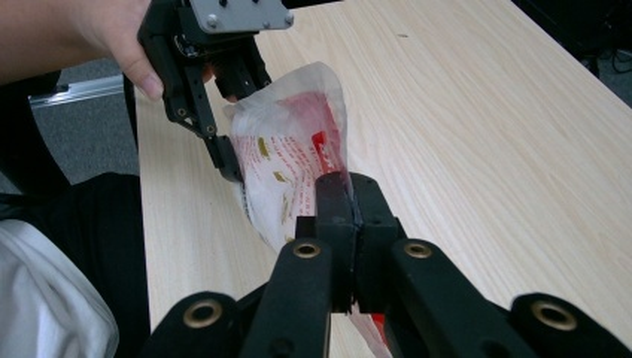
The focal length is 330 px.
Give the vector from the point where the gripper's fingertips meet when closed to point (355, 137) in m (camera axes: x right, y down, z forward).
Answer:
(0.037, -0.054, 0.265)

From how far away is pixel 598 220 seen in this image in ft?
1.088

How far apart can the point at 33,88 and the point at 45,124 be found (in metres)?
0.997

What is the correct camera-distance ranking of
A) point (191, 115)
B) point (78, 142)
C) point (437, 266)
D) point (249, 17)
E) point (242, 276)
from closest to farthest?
point (437, 266)
point (249, 17)
point (191, 115)
point (242, 276)
point (78, 142)

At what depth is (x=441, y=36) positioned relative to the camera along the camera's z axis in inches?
18.75

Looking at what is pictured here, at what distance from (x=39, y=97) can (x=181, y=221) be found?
1258mm

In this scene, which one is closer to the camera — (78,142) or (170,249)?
(170,249)

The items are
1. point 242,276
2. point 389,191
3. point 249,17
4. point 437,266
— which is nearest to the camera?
point 437,266

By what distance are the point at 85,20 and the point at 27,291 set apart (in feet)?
0.790

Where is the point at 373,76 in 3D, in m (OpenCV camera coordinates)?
(0.077, -0.135, 0.429)

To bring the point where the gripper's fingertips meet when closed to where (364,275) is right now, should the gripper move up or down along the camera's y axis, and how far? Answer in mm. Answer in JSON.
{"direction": "down", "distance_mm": 17}

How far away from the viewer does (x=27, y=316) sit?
0.279m

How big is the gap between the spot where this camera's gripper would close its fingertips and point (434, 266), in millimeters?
51

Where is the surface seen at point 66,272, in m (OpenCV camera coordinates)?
(-0.261, 0.098, 0.336)

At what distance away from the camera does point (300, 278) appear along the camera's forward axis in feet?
0.203

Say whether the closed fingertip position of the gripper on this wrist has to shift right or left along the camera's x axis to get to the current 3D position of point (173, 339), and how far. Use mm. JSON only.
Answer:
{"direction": "left", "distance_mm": 31}

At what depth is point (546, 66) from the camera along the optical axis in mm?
450

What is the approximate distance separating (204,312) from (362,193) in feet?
0.176

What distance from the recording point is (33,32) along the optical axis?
26.0cm

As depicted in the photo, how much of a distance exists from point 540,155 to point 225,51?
0.358 m

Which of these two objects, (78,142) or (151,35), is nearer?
(151,35)

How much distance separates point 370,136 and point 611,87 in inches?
58.55

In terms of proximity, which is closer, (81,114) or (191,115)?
(191,115)

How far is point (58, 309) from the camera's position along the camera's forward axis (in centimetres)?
29.8

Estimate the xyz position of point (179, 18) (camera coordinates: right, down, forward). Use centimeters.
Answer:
(-8.5, -10.0, 20.1)

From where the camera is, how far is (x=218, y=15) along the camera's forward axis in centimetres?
17.7

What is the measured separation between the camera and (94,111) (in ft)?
3.769
